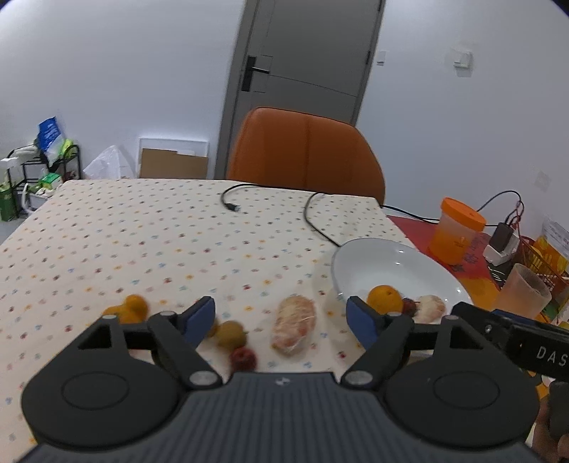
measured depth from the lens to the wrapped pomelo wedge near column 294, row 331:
22.1 centimeters.
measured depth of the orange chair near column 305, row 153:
67.3 centimeters.
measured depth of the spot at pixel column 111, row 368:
5.5 centimeters.
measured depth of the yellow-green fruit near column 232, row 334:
20.2 centimeters.
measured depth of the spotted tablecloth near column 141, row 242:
30.1 centimeters.
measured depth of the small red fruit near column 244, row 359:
18.5 centimeters.
